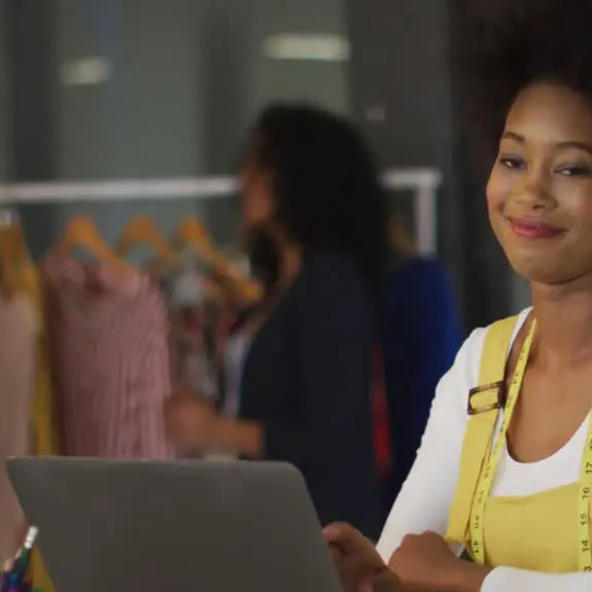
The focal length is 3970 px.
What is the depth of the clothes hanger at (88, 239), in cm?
643.7
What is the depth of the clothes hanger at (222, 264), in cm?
651.1
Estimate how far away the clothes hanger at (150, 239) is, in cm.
653.8
